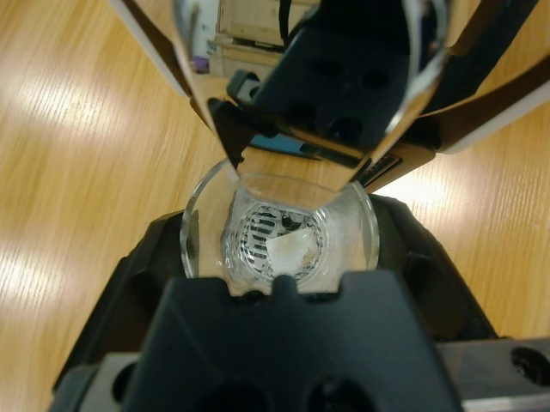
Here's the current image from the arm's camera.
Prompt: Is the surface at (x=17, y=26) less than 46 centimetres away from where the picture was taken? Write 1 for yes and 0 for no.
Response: 1

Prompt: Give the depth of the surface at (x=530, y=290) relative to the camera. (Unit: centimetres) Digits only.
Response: 19

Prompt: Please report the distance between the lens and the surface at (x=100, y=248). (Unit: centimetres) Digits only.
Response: 20

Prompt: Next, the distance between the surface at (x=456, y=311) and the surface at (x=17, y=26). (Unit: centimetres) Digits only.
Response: 40

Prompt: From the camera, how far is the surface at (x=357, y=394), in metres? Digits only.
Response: 0.04

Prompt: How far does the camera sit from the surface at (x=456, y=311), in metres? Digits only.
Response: 0.07

